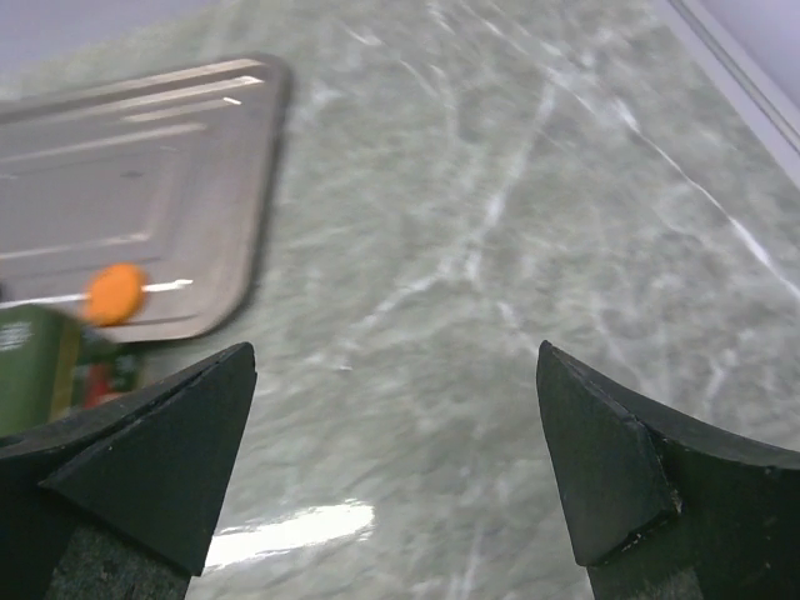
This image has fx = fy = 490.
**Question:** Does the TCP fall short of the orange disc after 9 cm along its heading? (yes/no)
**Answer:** Yes.

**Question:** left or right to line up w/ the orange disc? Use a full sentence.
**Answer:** With the gripper as reference, the orange disc sits to the left.

